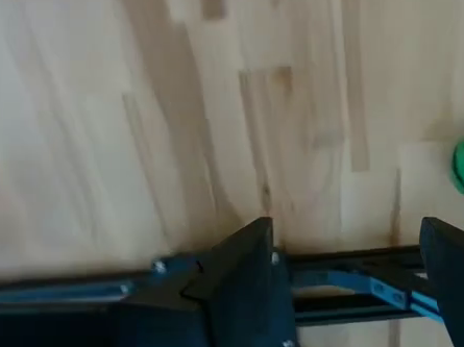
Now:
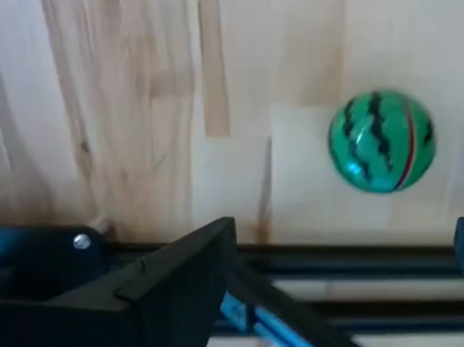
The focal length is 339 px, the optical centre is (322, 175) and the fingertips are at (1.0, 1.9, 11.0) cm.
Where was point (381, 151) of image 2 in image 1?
out of view
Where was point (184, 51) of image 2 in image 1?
[336, 116]
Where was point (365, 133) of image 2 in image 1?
out of view
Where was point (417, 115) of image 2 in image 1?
out of view
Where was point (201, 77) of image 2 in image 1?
[349, 132]
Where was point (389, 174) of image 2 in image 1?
out of view
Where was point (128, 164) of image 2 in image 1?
[296, 198]
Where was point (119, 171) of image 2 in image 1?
[289, 204]
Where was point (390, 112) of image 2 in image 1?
out of view
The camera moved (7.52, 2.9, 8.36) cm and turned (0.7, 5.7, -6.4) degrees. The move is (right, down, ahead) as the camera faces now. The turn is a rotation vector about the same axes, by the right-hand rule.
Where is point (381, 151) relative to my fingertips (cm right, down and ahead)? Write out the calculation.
In image 1: out of view, so can't triangulate
Depth ≈ 18.2 cm
Right of the camera = (x - centre x) · depth / focal length = (381 - 322) · 18.2 / 339 = 3.2 cm
Down from the camera = (y - centre y) · depth / focal length = (151 - 175) · 18.2 / 339 = -1.3 cm
Offset = (right, down, depth) - fingertips = (3.2, -1.3, 18.2) - (1.0, 1.9, 11.0) = (2.2, -3.2, 7.2) cm
Between the fingers? no
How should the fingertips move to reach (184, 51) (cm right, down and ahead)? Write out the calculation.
In image 1: (336, 116)
Lens distortion: small
Corrected for the turn = (336, 116) rotated by (-0.7, -5.7, 6.4) degrees = (309, 120)
Shift in x = 309 - 184 = 125 px
Pixels from centre = 309 - 322 = -13 px
Depth = (focal length · move right - pixels from centre · move ahead) / shift = (339 · 7.52 - (-13) · 8.36) / 125 = (2549.28 - (-108.68)) / 125 = 2657.96 / 125 = 21.3 cm
Right of the camera ≈ -8.8 cm
Down from the camera ≈ -7.9 cm
Offset = (right, down, depth) - fingertips = (-8.8, -7.9, 21.3) - (1.0, 1.9, 11.0) = (-9.8, -9.8, 10.3) cm
Between the fingers? no
